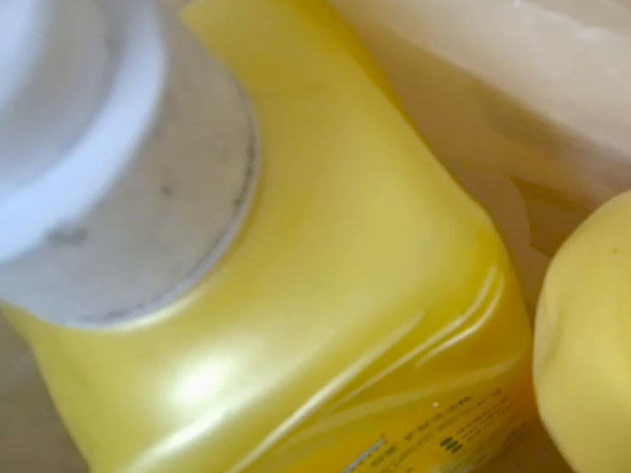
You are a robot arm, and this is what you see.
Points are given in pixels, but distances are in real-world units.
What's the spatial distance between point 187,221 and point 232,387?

Roughly 2.2 centimetres

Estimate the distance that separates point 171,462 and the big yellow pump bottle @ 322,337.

Roughly 2.6 centimetres

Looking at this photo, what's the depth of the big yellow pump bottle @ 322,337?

Roughly 7.6 centimetres

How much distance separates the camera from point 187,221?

Roughly 6.8 centimetres

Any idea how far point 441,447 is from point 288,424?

Roughly 7.9 centimetres

